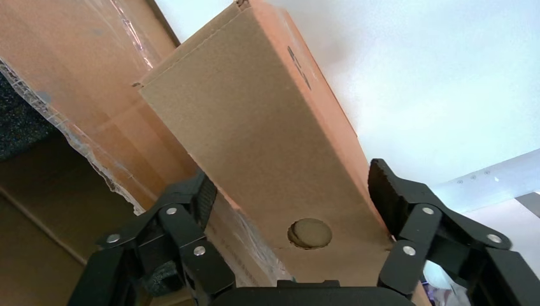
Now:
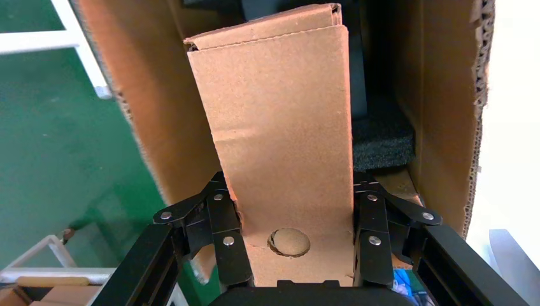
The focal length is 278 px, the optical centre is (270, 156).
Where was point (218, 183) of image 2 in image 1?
on the gripper
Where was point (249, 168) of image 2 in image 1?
moved
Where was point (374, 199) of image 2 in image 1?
on the gripper
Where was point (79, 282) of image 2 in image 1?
out of view
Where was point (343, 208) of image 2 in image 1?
moved
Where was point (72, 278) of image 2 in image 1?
out of view
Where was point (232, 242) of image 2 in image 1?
on the gripper
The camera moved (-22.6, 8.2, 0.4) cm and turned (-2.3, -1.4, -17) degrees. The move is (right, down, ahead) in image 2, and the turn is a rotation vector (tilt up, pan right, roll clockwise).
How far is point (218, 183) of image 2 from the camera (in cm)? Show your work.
In image 1: it moves with the camera, so can't triangulate
Estimated depth ≈ 14.5 cm
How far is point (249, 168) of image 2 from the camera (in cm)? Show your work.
In image 1: it moved, so can't triangulate
Estimated depth ≈ 12.1 cm
